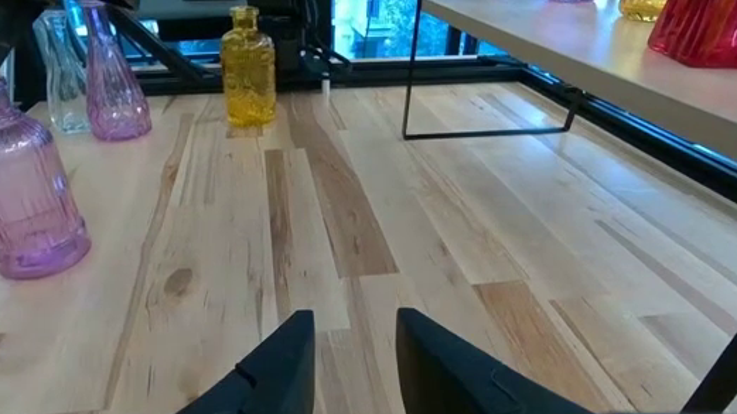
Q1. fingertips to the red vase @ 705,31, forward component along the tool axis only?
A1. 14.0 cm.

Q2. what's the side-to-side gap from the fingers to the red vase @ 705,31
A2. Right by 17.2 cm.

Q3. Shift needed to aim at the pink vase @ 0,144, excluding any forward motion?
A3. Left by 20.1 cm; up by 1.8 cm.

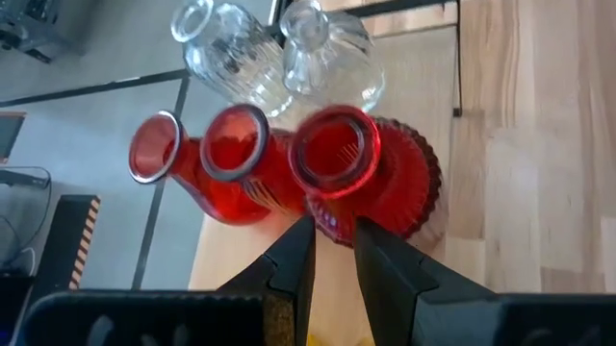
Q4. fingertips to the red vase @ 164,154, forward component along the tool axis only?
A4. 6.9 cm.

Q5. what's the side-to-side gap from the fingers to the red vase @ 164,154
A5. Left by 9.1 cm.

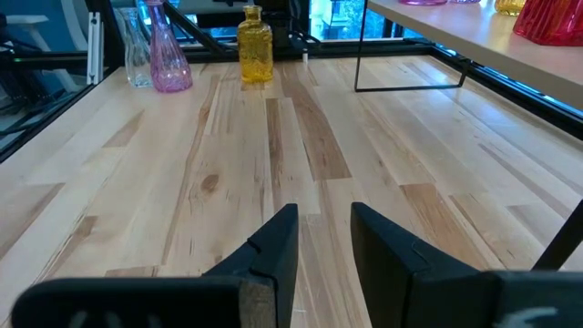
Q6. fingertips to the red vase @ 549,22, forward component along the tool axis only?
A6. 14.0 cm.

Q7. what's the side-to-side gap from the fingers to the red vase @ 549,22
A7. Right by 17.2 cm.

